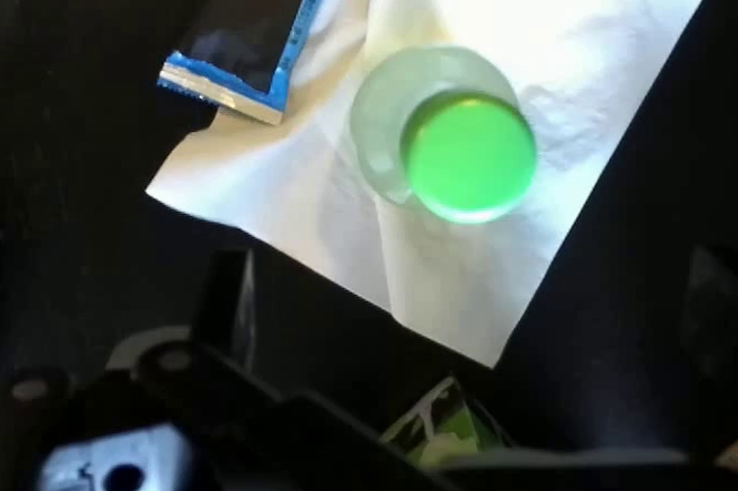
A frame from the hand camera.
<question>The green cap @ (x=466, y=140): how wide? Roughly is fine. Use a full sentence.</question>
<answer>To fit around the green cap @ (x=466, y=140), the fingers should spread 25 mm.</answer>
